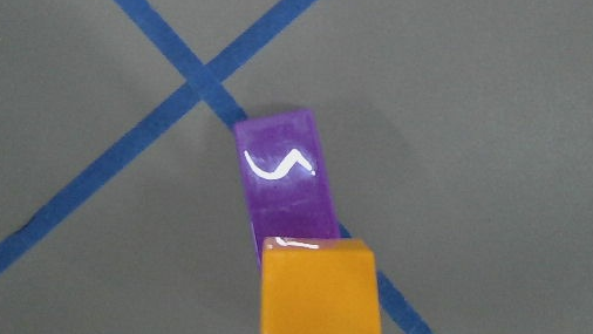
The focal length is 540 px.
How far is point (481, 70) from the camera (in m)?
0.228
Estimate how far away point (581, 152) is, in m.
0.230
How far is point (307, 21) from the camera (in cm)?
22.6
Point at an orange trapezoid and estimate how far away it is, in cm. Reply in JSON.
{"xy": [320, 306], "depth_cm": 14.1}
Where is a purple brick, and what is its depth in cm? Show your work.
Position in the image: (285, 185)
Edges: (245, 190), (325, 174)
Span in the image = √((325 − 245)² + (190 − 174)²) = 82 px
Actual span ≈ 3.0 cm
Distance from the camera = focal length × actual span ÷ span in the image = 540 × 3.0 ÷ 82 = 19.8 cm
